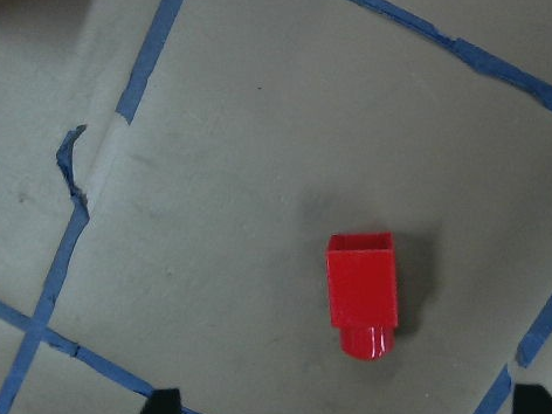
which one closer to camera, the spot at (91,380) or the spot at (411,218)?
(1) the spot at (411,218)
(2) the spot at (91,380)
1
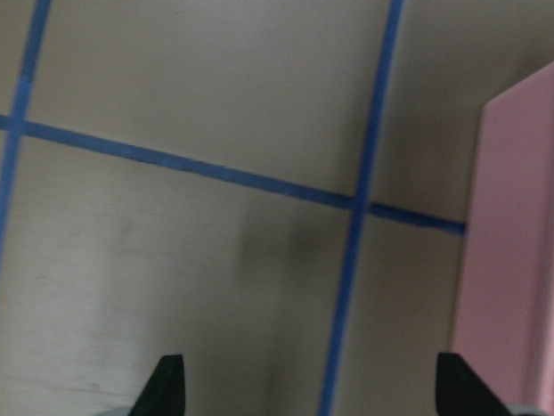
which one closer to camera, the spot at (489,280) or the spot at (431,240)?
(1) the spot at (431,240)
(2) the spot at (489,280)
2
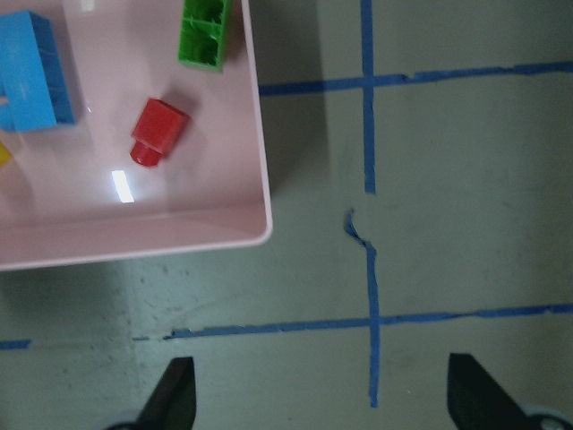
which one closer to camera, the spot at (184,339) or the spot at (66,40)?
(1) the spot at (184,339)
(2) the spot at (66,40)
2
